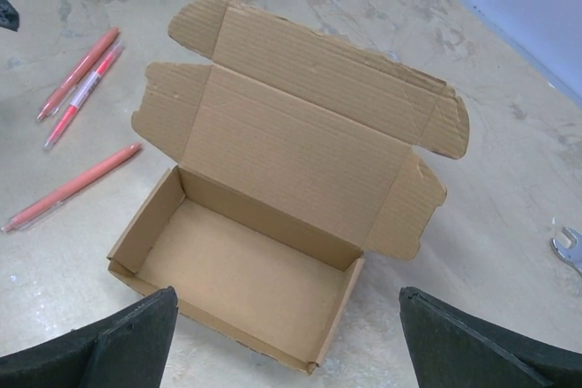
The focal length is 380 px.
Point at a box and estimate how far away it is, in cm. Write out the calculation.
Location: (301, 187)
Opposite edges: (132, 119), (418, 246)
Size in the image = √((418 − 132)² + (246 − 119)²) = 313 px
Actual size ≈ 24.6 cm
Depth = focal length × actual size / size in the image = 380 × 24.6 / 313 = 29.9 cm
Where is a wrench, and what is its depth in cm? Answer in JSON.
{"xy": [573, 255], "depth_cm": 36.9}
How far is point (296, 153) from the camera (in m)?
0.307
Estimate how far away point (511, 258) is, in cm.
36.8
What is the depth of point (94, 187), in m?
0.375
